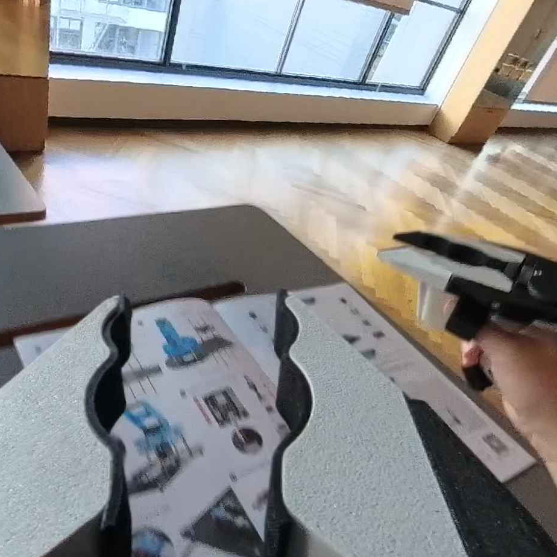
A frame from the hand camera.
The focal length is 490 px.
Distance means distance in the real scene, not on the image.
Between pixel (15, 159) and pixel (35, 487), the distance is 10.3 ft.
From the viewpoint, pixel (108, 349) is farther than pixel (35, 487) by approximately 0.1 ft.
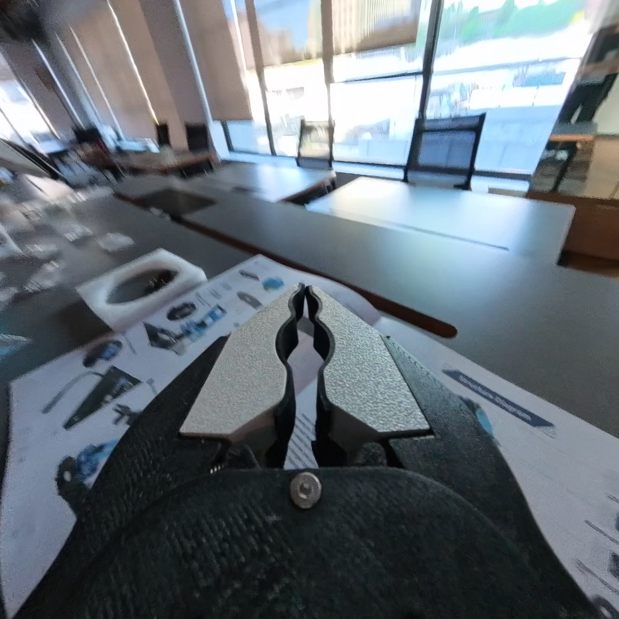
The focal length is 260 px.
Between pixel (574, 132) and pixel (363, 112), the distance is 7.2 ft.
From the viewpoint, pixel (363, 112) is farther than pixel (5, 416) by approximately 9.6 ft.
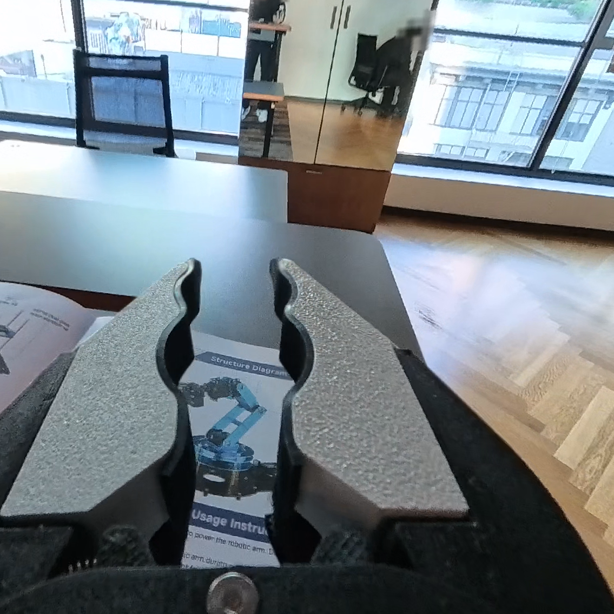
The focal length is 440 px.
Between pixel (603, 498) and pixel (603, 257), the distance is 7.2 ft.
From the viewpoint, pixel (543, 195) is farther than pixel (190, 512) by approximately 10.4 ft.
